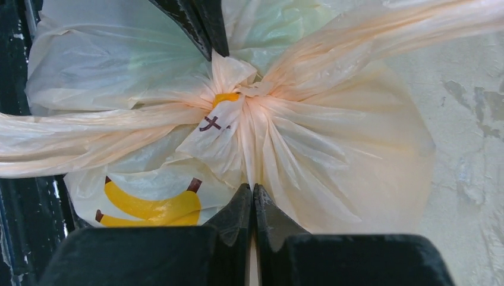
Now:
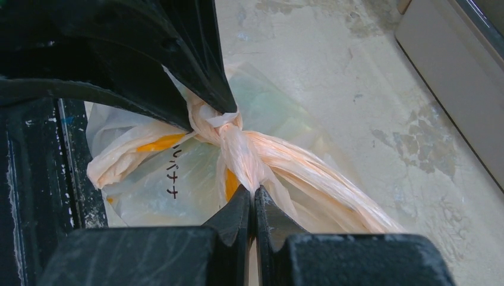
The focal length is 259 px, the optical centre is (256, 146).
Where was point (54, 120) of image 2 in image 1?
[21, 37]
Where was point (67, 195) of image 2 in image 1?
hidden
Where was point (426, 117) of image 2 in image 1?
out of view
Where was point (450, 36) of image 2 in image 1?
out of view
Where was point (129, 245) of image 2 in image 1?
on the gripper
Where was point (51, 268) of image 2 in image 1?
on the gripper
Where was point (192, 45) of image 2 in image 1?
out of view
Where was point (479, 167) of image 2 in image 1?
out of view
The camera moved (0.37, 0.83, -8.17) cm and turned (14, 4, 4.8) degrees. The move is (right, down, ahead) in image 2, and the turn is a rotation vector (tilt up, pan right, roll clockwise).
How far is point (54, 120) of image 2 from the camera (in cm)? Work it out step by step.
Same point in image 1: (21, 37)
Lens distortion: small
Without the rotation = (21, 37) rotated by (-14, -4, -4.8) degrees = (-4, 121)
Parallax in x = -4 - 54 = -58 px
Pixels from centre = -4 - 256 = -260 px
Depth = (focal length * move right - pixels from centre * move ahead) / parallax = (259 * 0.37 - (-260) * (-8.17)) / (-58) = (95.83 - 2124.2) / (-58) = -2028.37 / (-58) = 35.0 cm
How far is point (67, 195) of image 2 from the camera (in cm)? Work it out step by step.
Same point in image 1: hidden, so can't triangulate
Estimated depth ~ 32.6 cm
